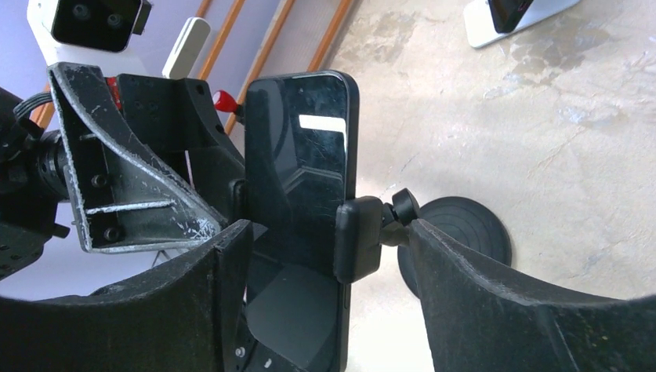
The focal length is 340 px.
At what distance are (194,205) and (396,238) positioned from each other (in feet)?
0.427

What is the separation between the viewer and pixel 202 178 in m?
0.225

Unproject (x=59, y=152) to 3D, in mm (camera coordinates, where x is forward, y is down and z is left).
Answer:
(219, -21, 172)

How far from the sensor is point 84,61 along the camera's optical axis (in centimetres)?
20.4

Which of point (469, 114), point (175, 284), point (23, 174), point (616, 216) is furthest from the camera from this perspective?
point (469, 114)

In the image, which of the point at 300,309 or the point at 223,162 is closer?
the point at 300,309

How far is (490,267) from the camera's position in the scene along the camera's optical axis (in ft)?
0.298

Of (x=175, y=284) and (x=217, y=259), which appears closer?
(x=175, y=284)

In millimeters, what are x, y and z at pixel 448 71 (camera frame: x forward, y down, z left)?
(407, -137, -145)

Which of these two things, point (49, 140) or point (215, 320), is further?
point (49, 140)

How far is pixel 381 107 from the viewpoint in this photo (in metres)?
0.461

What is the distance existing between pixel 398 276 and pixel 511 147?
6.95 inches

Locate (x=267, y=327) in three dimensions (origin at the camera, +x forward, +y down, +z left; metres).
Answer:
(0.183, 0.077, 0.033)

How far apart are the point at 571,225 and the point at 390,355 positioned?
0.700 feet

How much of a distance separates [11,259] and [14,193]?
0.206 ft

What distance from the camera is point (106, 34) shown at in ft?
0.684

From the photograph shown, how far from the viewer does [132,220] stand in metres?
0.187

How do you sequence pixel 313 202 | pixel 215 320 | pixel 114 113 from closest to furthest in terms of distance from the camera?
pixel 215 320
pixel 313 202
pixel 114 113

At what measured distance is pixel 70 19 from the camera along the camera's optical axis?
0.193m

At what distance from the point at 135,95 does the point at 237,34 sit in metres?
0.552

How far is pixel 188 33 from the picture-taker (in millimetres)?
505

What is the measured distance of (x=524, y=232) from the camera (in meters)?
0.303

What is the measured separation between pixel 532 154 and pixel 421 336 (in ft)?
0.682
